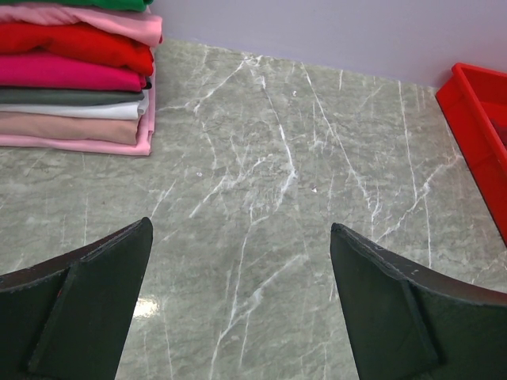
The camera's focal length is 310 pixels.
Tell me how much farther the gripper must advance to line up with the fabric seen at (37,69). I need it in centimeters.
Approx. 21.7 centimeters.
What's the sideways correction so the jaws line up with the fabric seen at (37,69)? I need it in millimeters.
Left by 220 millimeters.
